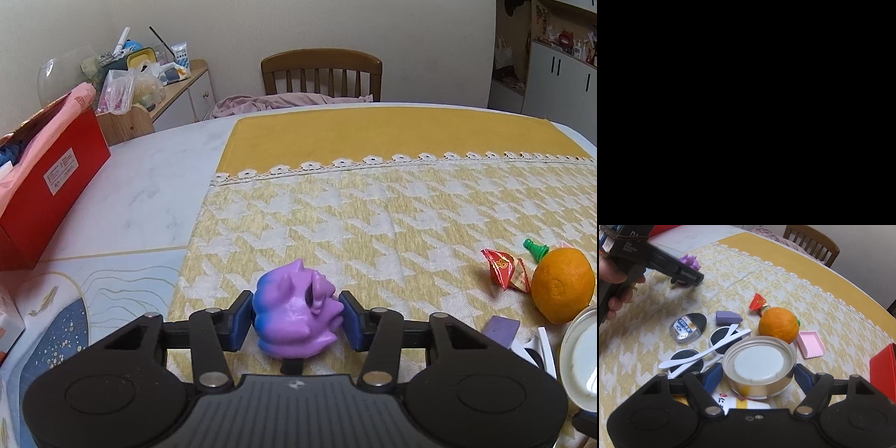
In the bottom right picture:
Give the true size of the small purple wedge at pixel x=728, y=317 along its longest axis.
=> ~1.4 inches
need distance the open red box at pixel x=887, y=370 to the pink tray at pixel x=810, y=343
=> ~6.0 inches
